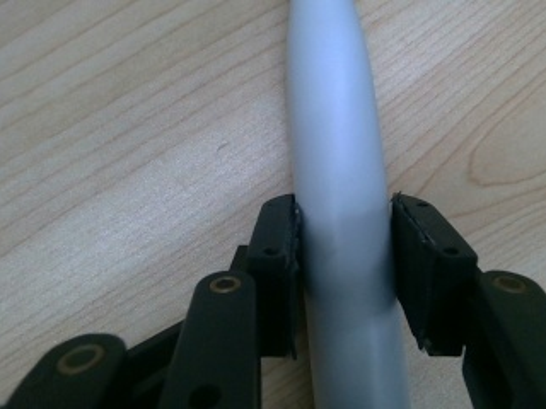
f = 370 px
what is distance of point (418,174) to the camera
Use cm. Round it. About 11 centimeters.
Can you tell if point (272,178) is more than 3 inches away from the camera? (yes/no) Yes
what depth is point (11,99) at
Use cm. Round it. About 12 centimeters.
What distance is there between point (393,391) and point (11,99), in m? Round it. I'd say 0.13 meters.
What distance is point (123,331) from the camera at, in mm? I'd estimate 112 millimeters.
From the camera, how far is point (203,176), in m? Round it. Estimated at 0.11 meters.
